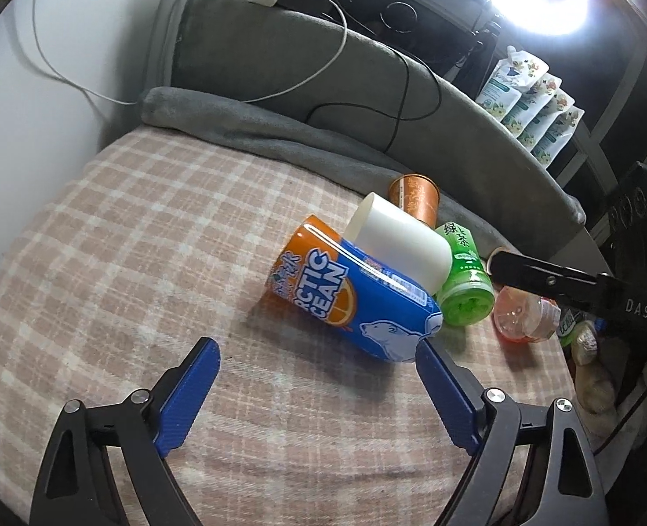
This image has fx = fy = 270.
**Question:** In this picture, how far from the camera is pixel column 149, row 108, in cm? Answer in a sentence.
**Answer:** The distance between the lens and pixel column 149, row 108 is 25.6 cm.

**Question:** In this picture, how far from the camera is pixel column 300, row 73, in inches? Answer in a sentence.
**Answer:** Pixel column 300, row 73 sits 11.4 in from the camera.

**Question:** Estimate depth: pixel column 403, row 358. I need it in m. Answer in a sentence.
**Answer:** Along the camera's viewing axis, pixel column 403, row 358 is 0.178 m out.

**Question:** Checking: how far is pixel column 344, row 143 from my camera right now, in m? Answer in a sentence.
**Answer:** The distance between the lens and pixel column 344, row 143 is 0.342 m.

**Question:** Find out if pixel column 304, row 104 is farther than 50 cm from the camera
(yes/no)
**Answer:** no

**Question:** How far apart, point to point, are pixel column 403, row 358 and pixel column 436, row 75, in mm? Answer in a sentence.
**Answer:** Pixel column 403, row 358 and pixel column 436, row 75 are 351 mm apart.

